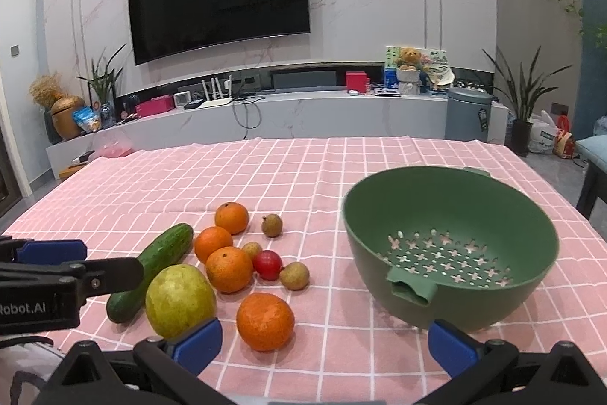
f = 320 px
For the green colander at 446,243 to end up at the cucumber at 165,251, does it shift right or left? Answer: left
To get the yellow-green round fruit at 180,297 over to the small tan fruit at 294,276, would it have to go right or left in the image? Answer: right
Does the green colander at 446,243 have to move farther from or closer to the camera to get to the yellow-green round fruit at 180,297? Answer: closer
Is the small tan fruit at 294,276 narrow enough for the fingers, given they open to 4.4 centimetres? Answer: yes
